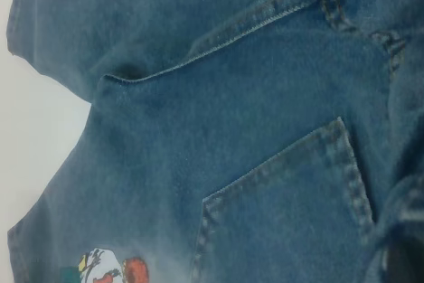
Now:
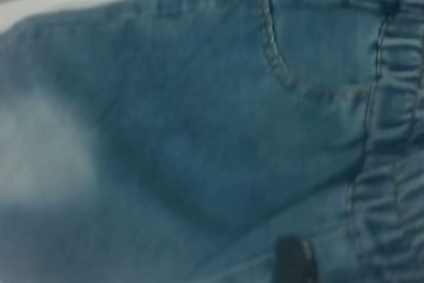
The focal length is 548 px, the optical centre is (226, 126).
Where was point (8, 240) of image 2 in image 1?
[69, 24]
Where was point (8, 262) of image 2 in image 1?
[72, 47]
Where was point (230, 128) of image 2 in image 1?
out of view
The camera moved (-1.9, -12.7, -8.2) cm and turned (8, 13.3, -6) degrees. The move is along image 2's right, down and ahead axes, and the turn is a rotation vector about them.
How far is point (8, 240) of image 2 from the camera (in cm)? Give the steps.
Match in image 1: (69, 24)
Lens distortion: small
With the camera's turn undone = (69, 24) rotated by (-8, -13.3, 6) degrees = (-68, 72)
Disparity in y = 72 − 240 = -168 px
Pixels from centre = 72 − 126 = -54 px
Depth = (focal length × move down − pixels from centre × move ahead) ÷ disparity = (548 × (-12.7) − (-54) × (-8.2)) ÷ (-168) = (-6959.6 − 442.8) ÷ (-168) = -7402.4 ÷ (-168) = 44.1 cm
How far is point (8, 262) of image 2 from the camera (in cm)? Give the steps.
Match in image 1: (72, 47)
Lens distortion: small
With the camera's turn undone = (72, 47) rotated by (-8, -13.3, 6) degrees = (-68, 96)
Disparity in y = 96 − 262 = -166 px
Pixels from centre = 96 − 126 = -30 px
Depth = (focal length × move down − pixels from centre × move ahead) ÷ disparity = (548 × (-12.7) − (-30) × (-8.2)) ÷ (-166) = (-6959.6 − 246) ÷ (-166) = -7205.6 ÷ (-166) = 43.4 cm
